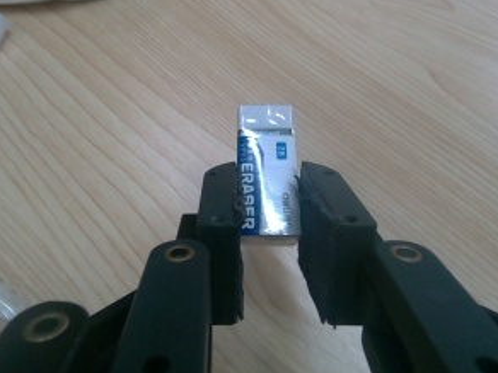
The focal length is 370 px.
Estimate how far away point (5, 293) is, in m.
0.139
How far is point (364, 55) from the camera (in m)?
0.189
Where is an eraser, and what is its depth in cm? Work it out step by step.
Position in the image: (268, 179)
Opposite edges: (265, 107), (270, 240)
Size in pixels = sqrt((270 - 265)^2 + (240 - 107)^2) = 133 px
Physical size ≈ 3.4 cm
Depth = focal length * physical size / size in pixels = 370 * 3.4 / 133 = 9.5 cm
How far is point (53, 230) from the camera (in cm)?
15.2
